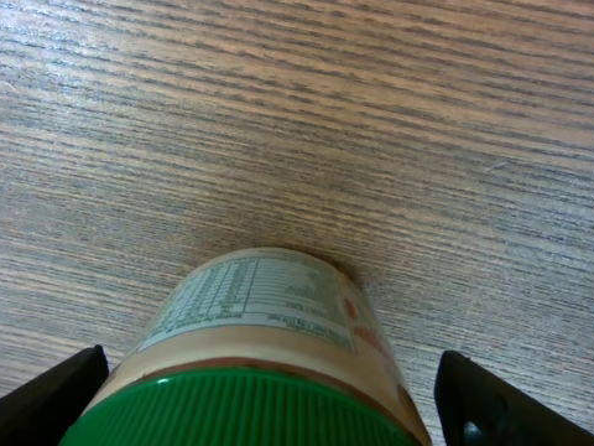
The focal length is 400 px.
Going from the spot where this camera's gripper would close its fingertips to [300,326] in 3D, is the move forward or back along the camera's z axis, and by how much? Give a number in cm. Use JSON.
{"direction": "back", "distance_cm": 2.2}

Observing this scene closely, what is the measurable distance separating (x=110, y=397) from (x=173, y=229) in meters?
0.06

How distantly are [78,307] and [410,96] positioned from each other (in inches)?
4.58

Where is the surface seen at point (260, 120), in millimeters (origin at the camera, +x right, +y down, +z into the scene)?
(-10, -28, 109)

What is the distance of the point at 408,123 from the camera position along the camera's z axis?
0.358 feet

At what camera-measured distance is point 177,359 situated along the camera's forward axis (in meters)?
0.06

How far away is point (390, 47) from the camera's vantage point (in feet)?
0.34

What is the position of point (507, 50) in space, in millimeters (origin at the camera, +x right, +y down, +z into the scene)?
(54, -44, 105)

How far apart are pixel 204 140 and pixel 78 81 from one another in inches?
1.51

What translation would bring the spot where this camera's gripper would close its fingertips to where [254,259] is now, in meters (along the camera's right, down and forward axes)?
(-0.005, -0.025, 0.011)

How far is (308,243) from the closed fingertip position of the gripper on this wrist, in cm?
3.7

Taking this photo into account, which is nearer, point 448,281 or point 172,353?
point 172,353

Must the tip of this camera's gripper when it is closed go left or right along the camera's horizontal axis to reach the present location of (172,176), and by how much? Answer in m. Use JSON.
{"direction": "left", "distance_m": 0.029}

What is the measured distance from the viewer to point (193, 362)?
6.2cm

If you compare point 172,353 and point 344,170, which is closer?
point 172,353

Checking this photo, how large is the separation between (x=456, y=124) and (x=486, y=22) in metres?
0.03

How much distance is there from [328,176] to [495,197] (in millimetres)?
46

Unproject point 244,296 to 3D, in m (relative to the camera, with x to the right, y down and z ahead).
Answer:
(-0.011, 0.015, 0.082)

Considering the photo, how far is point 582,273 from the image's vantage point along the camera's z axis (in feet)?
0.39

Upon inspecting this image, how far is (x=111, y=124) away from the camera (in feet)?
0.36

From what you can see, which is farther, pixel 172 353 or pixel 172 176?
pixel 172 176

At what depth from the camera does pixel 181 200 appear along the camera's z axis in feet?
0.37

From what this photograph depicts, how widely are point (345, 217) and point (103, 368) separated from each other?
7.3 centimetres

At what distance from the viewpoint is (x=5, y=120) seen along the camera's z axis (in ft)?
0.36

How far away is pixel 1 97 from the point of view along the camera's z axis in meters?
0.11
